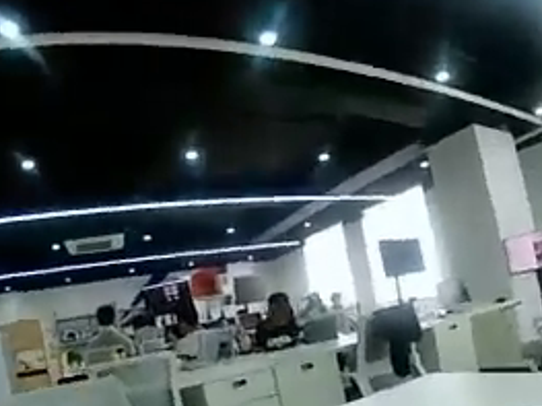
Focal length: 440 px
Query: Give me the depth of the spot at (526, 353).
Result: approximately 2.59 metres
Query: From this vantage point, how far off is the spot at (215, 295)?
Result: approximately 5.66 metres
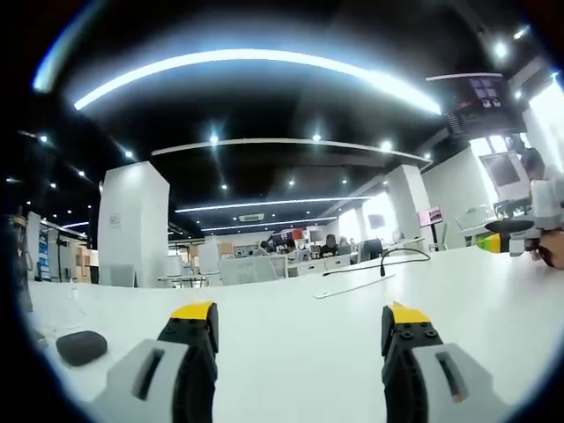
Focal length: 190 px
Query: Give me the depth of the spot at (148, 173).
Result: approximately 2.16 metres
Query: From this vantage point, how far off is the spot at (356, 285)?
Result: approximately 0.56 metres
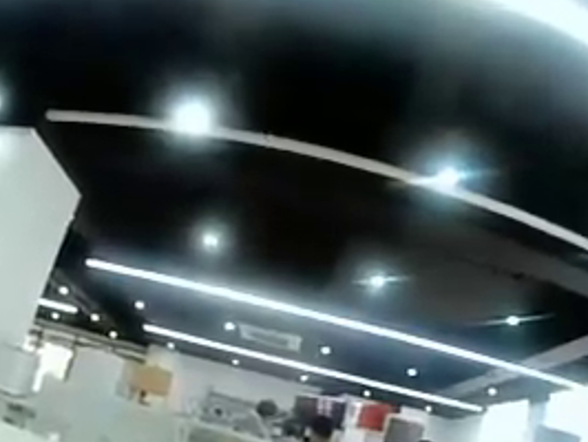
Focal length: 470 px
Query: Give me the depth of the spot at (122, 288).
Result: approximately 5.05 metres
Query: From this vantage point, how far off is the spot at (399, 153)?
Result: approximately 3.08 metres
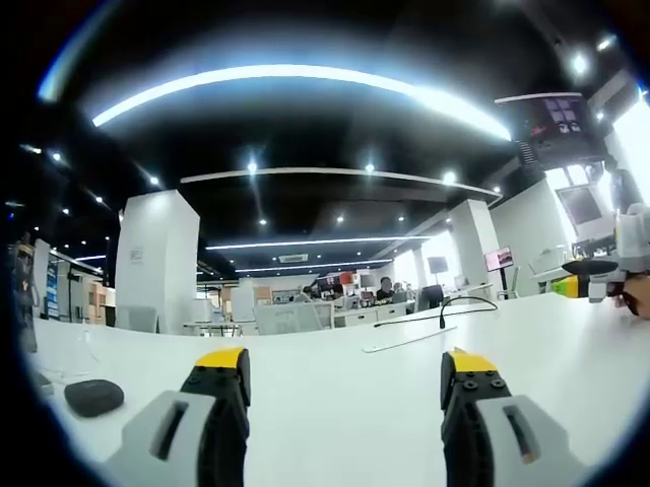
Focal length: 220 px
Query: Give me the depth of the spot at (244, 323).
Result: approximately 1.98 metres
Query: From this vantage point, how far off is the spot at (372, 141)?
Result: approximately 2.62 metres
